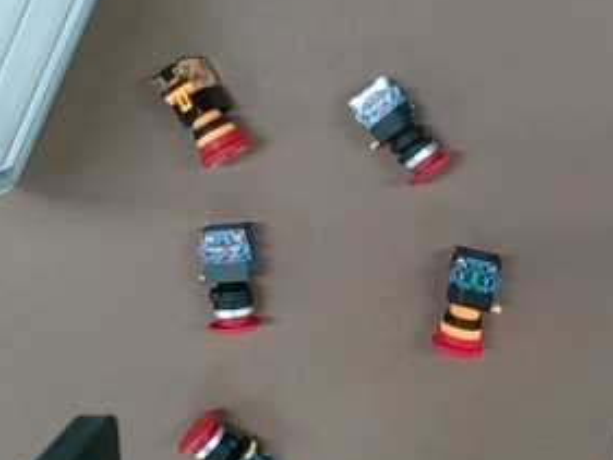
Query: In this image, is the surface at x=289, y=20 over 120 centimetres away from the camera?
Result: No.
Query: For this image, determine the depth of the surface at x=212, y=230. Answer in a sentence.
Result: Its depth is about 63.2 centimetres.
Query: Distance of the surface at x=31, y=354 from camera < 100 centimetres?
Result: Yes.
